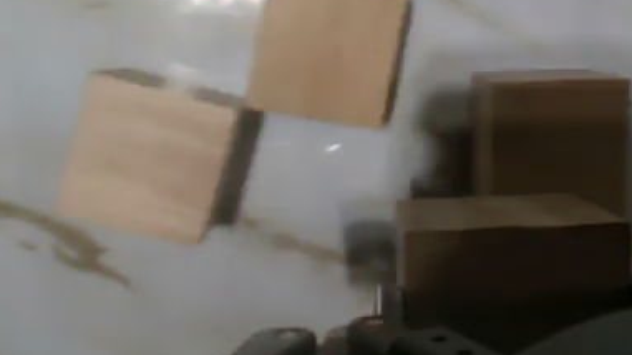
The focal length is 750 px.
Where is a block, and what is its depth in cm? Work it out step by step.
Position in the image: (330, 35)
Edges: (258, 33), (398, 58)
Size in pixels = sqrt((398 - 258)^2 + (58 - 33)^2) = 142 px
Real size: about 5.3 cm
Depth = focal length * real size / size in pixels = 750 * 5.3 / 142 = 28.0 cm
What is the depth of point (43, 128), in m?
0.329
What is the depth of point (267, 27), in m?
0.280
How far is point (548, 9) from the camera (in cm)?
34.6
